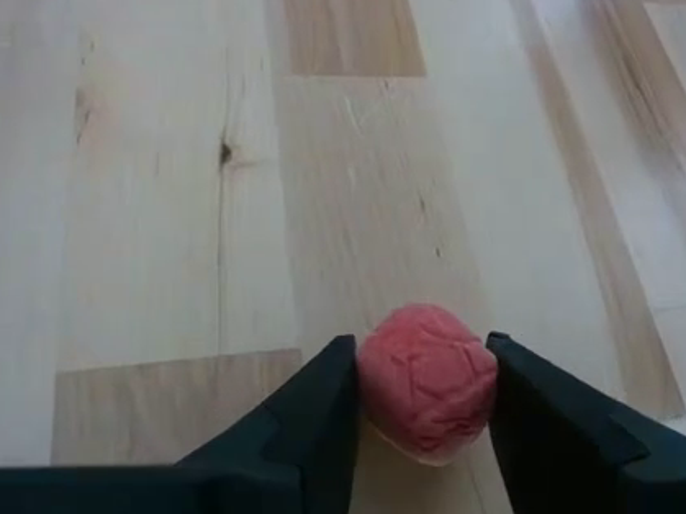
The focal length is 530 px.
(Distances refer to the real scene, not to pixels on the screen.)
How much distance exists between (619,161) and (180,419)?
0.13m

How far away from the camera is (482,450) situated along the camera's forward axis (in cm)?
10.9

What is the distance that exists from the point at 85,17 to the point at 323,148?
0.232 feet

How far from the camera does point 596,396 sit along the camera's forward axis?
0.07 metres

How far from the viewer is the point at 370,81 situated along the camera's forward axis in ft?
0.48

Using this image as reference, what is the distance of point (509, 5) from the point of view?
0.553 ft

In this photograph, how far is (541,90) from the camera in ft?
0.51

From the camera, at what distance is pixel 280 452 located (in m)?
0.06

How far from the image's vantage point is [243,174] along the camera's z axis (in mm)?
128

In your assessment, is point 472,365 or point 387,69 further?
point 387,69

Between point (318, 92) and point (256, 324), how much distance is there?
66 millimetres

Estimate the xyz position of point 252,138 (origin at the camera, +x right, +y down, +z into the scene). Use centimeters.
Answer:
(-2.2, -2.9, 13.3)

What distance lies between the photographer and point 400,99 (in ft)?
0.48

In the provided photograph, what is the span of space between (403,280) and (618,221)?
0.06 m

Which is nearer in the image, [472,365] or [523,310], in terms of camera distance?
[472,365]

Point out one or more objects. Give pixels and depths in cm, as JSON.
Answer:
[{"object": "table", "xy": [169, 215], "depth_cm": 12.1}]

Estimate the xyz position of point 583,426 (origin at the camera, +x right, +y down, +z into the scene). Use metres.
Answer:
(0.030, 0.021, 0.065)

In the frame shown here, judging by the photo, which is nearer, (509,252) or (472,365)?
(472,365)
